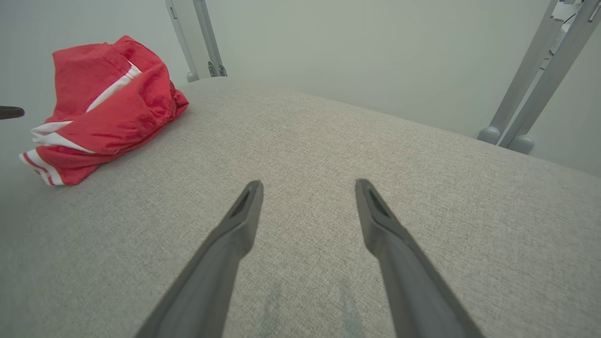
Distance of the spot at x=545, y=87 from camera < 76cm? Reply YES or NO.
YES
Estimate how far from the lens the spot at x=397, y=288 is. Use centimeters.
In this image, the depth of the spot at x=397, y=288 is roughly 6.6cm.
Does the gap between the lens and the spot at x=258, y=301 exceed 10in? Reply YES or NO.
NO
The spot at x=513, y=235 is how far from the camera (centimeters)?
The camera is separated from the spot at x=513, y=235 by 18.5cm.
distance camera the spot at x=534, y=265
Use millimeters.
The range from the camera to the spot at x=534, y=265 is 165mm.
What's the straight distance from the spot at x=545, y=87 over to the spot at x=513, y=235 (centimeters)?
Measured in 3D, the distance from the spot at x=545, y=87 to the spot at x=513, y=235 is 45.8cm.
